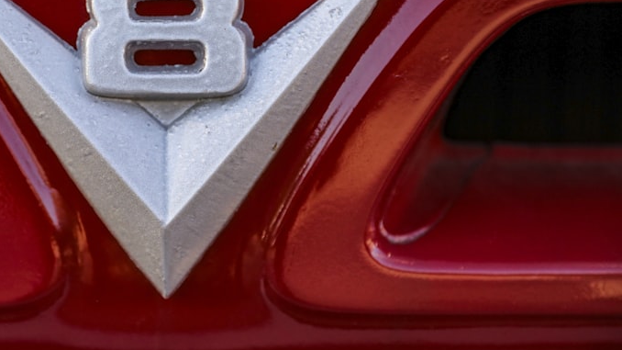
> What's the distance from my viewpoint to the metal numeral 8 at (x=164, y=34)? No need to be exact.
473 mm
> Tell me the distance between the camera and the chrome v shape at (x=165, y=152). No need to be exact.
478 mm
> Depth reading at pixel (x=16, y=248)? No need to be exact.
496 mm
